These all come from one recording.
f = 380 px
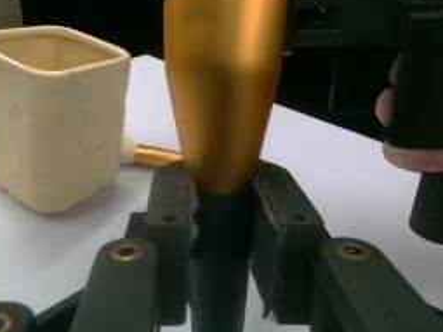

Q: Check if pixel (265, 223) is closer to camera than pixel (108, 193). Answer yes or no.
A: Yes.
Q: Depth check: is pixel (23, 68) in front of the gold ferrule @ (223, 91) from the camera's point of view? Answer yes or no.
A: No.
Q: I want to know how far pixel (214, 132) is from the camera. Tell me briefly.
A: Approximately 3.1 inches.
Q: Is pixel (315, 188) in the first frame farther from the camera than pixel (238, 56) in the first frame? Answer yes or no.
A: Yes.
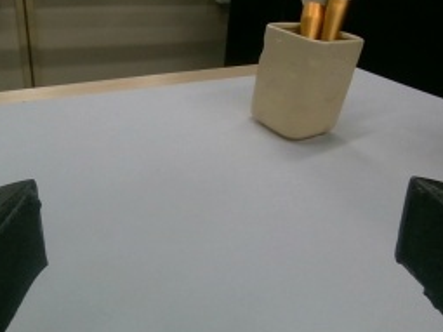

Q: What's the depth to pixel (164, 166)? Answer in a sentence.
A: Its depth is about 13.5 inches.
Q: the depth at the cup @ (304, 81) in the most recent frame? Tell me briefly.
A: Looks like 15.3 inches.
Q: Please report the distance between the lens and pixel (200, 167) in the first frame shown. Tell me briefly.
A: About 3.2 inches from the camera.
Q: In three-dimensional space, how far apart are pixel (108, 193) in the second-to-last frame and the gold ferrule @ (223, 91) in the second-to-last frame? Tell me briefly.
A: approx 9.4 inches
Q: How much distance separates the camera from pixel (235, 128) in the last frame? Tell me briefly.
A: 17.2 inches.
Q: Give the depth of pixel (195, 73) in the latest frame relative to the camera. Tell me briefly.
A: Close to 25.8 inches.
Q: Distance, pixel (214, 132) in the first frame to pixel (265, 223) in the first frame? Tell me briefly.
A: Estimated: 0.8 inches.
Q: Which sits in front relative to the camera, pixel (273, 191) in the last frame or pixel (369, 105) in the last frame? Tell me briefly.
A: pixel (273, 191) in the last frame
